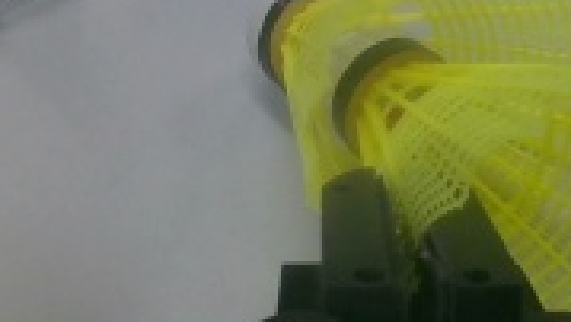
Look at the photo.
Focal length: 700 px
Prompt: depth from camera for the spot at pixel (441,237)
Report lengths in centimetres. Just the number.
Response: 8.4

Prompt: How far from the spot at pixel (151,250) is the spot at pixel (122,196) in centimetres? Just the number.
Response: 2.0

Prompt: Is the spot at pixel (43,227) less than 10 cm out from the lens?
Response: no

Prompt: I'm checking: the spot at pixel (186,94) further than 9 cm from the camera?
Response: yes

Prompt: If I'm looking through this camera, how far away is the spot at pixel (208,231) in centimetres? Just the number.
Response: 16.4

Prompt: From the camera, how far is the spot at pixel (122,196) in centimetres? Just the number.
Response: 17.8

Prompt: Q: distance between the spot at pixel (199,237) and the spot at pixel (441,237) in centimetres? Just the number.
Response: 9.0

